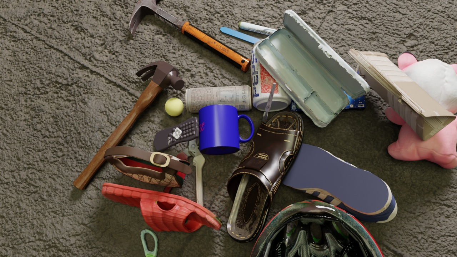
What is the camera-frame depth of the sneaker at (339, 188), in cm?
61.6
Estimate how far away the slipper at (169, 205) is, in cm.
61.9
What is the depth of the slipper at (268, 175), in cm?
61.3
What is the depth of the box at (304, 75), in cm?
59.4
